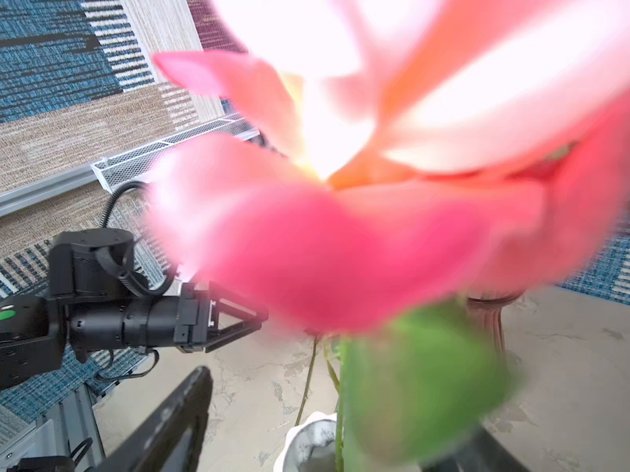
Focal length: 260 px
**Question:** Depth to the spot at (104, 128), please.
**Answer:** Approximately 540mm.

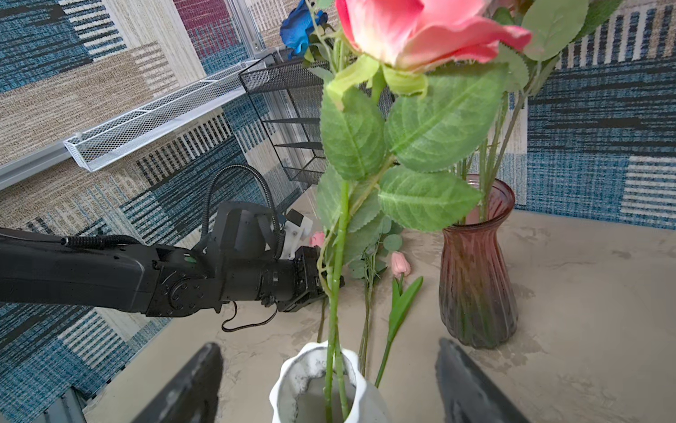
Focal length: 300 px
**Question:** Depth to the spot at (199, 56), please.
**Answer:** Approximately 720mm.

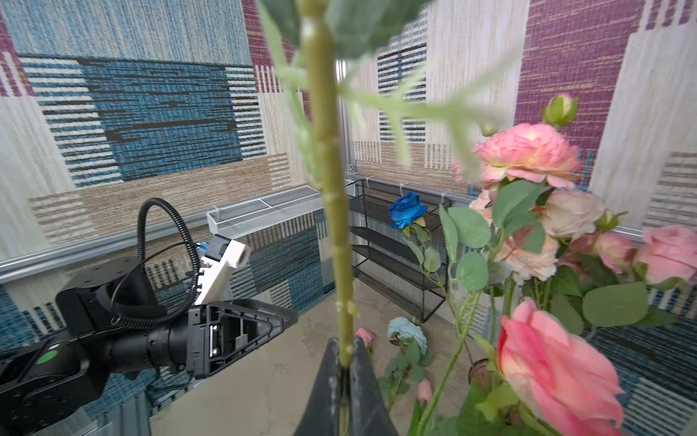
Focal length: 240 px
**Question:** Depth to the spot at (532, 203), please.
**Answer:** Approximately 209mm.

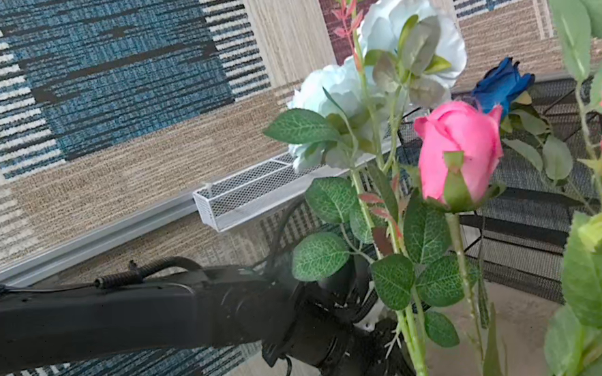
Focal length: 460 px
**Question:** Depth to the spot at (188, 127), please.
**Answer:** Approximately 779mm.

